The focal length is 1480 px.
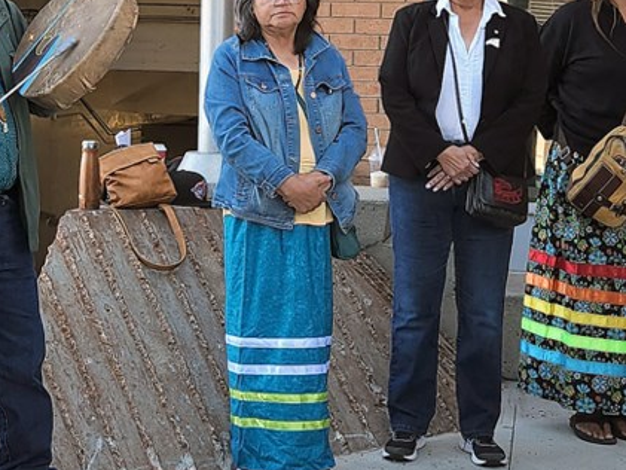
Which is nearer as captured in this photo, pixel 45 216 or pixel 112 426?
pixel 112 426

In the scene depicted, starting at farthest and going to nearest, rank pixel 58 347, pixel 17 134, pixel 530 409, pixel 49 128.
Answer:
1. pixel 49 128
2. pixel 530 409
3. pixel 58 347
4. pixel 17 134

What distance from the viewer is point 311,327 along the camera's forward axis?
16.3ft

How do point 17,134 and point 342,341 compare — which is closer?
point 17,134

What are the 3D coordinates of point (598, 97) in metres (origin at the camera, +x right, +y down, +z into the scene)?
(1.08, -0.52, 5.68)

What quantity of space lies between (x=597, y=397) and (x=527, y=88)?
1244mm

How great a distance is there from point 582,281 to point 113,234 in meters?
1.79

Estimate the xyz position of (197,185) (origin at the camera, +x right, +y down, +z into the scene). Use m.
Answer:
(-0.48, -0.21, 6.16)

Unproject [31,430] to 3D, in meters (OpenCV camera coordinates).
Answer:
(-0.85, 0.59, 4.45)

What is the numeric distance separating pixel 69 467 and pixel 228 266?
85 cm

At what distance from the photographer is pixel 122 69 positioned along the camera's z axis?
15458 millimetres

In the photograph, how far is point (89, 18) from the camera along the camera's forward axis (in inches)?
171

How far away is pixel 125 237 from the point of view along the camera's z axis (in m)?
5.60

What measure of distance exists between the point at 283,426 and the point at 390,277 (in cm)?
168

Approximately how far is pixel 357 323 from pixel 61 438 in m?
1.58

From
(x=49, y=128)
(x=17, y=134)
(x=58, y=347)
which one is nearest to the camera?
(x=17, y=134)

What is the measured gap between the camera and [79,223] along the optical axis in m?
5.54

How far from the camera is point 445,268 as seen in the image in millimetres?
5561

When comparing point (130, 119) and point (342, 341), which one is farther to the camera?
point (130, 119)

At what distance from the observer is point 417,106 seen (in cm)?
537

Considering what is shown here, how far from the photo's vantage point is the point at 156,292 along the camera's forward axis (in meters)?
5.55

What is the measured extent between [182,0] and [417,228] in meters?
10.5

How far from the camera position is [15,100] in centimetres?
438
